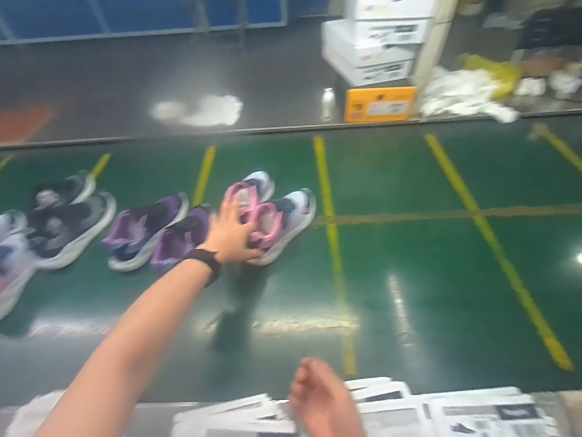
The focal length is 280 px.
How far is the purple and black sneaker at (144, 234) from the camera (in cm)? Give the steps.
Edge pixels: (181, 192), (115, 270)
Real size across the line of sight ≈ 23.9 cm
Size in the image = sqrt((181 - 115)^2 + (270 - 192)^2) = 102 px
Depth = focal length * real size / size in the image = 280 * 23.9 / 102 = 65.6 cm
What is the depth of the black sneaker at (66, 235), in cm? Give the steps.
Edge pixels: (26, 236), (116, 209)
Real size across the line of sight ≈ 22.7 cm
Size in the image = sqrt((116 - 26)^2 + (236 - 209)^2) = 94 px
Depth = focal length * real size / size in the image = 280 * 22.7 / 94 = 67.6 cm
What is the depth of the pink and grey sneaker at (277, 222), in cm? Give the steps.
Edge pixels: (313, 193), (246, 262)
Real size across the line of sight ≈ 21.6 cm
Size in the image = sqrt((313 - 246)^2 + (262 - 193)^2) = 96 px
Depth = focal length * real size / size in the image = 280 * 21.6 / 96 = 63.0 cm
